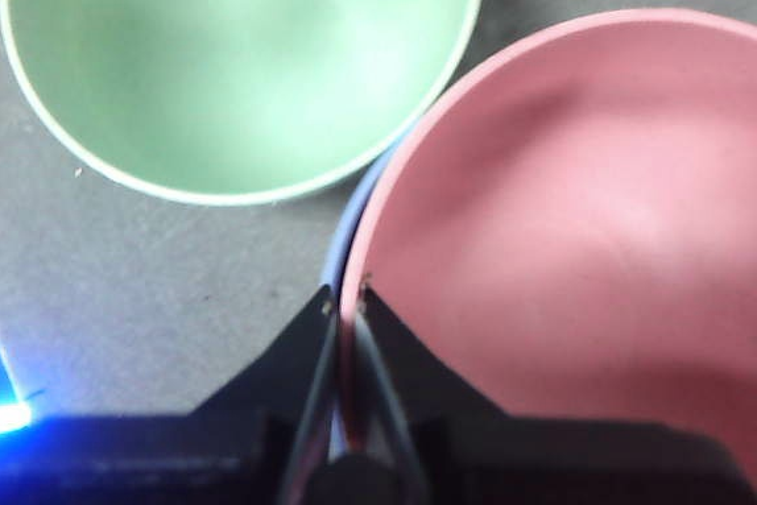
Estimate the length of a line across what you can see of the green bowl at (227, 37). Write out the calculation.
Physical span ≈ 13.7 cm
Edge pixels: (4, 38), (467, 38)
Span in pixels = 467 - 4 = 463 px
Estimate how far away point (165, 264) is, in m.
0.238
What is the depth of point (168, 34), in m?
0.245
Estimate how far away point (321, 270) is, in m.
0.232
